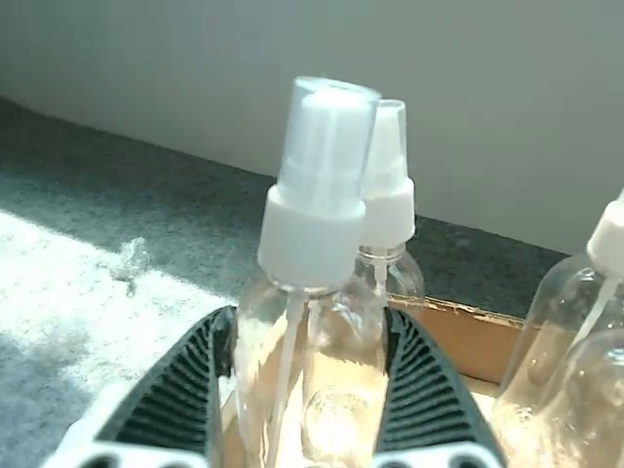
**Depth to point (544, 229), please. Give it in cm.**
about 32.7 cm

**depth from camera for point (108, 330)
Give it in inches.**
about 9.7 in

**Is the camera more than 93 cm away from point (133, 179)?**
no

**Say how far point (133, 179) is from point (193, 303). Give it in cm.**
about 18.5 cm

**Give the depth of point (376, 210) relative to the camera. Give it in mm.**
about 130 mm

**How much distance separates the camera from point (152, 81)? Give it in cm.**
about 40.4 cm

